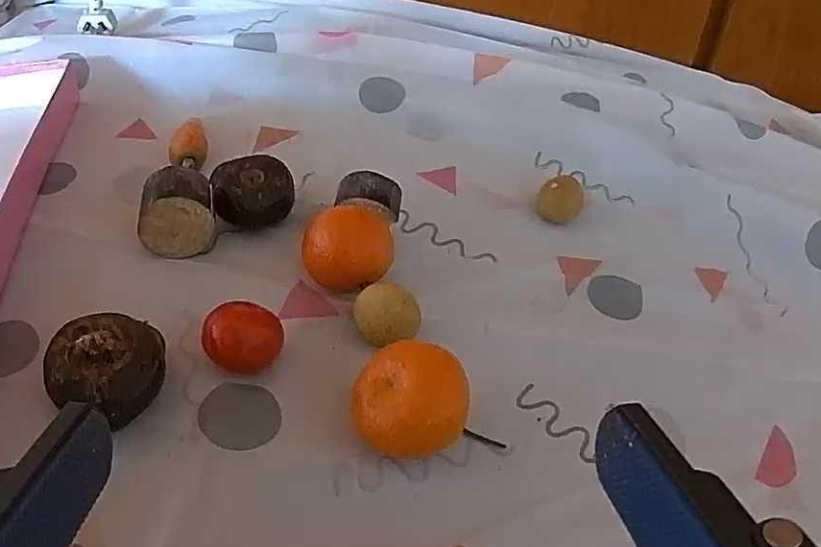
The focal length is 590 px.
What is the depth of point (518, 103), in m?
0.376
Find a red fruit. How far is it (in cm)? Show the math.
Pixel: (245, 334)
Edge pixels: (204, 325), (279, 350)
Apparent size = √((279 − 204)² + (350 − 325)²) = 79 px
Physical size ≈ 2.9 cm
Distance = focal length × physical size ÷ apparent size = 590 × 2.9 ÷ 79 = 21.7 cm
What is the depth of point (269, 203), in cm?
27.2
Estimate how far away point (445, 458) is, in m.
0.197
